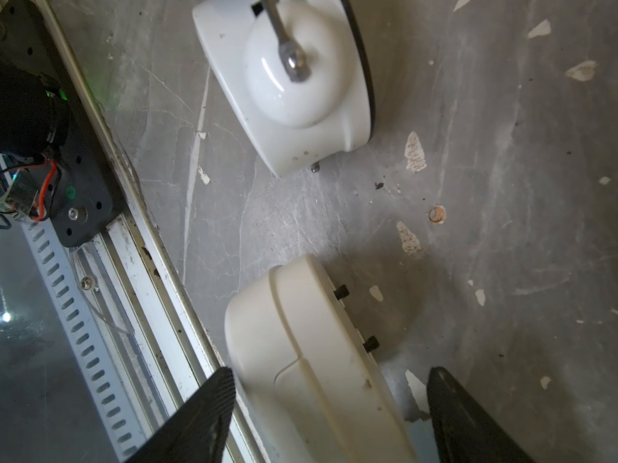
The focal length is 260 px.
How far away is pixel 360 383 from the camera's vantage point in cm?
8.1

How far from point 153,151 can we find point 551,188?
0.27 metres

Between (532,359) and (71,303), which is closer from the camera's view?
(532,359)

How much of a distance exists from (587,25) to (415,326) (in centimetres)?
17.4

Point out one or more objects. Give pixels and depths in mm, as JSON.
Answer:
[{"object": "white rounded-square alarm clock", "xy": [308, 360], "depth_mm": 84}]

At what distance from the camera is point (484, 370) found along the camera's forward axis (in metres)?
0.14

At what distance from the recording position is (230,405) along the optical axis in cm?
9.5

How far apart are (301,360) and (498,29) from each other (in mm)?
185

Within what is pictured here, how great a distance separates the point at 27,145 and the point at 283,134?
23.2cm

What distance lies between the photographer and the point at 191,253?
8.03 inches

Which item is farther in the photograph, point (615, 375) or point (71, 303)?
point (71, 303)

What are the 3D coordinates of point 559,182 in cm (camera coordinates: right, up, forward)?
(13.4, 2.5, 13.0)

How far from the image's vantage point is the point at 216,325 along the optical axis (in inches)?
7.87

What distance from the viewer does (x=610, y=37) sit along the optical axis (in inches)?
4.79

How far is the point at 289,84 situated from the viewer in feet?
0.26

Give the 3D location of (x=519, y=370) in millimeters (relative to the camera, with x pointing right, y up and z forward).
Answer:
(119, -73, 139)

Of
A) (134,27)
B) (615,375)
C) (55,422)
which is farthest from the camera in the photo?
(55,422)

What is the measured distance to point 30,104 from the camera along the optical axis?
0.669 ft
